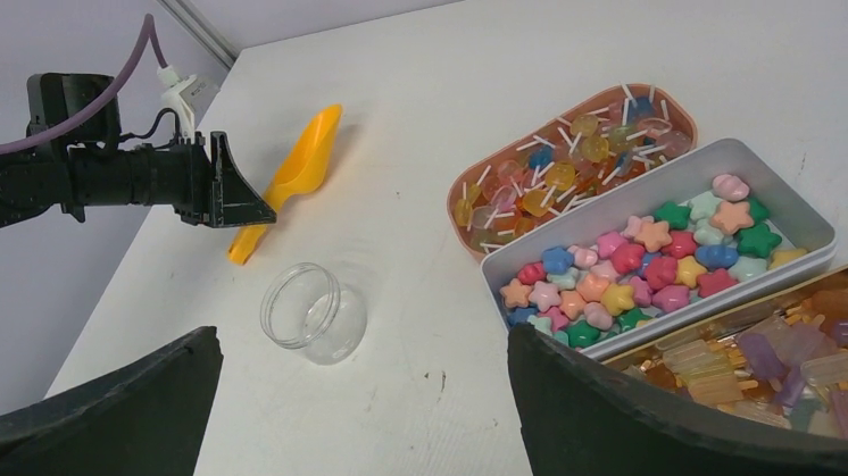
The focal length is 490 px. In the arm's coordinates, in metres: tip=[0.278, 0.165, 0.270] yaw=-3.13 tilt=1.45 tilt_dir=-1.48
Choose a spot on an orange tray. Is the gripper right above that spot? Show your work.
Orange tray: at (682, 124)
Going straight down, the gripper lands at: (557, 467)
Gap right in the image ≈ 0.142 m
Gap up in the image ≈ 0.216 m
Image right, in the arm's axes = (cos(yaw), sin(yaw)) = (cos(-3.13), sin(-3.13)) = (-1.000, -0.012)
Image up, in the arm's axes = (-sin(yaw), cos(yaw)) = (0.012, -1.000)
Move = gap right × image right + gap up × image up = 0.142 × (-1.000, -0.012) + 0.216 × (0.012, -1.000) = (-0.139, -0.218) m
Goal = tip + move = (0.278, 0.165) + (-0.139, -0.218) = (0.139, -0.053) m
Distance to move = √((-0.139)² + (-0.218)²) = 0.259 m
Lined up (within 0.02 m)? 0.259 ≥ 0.02, so no
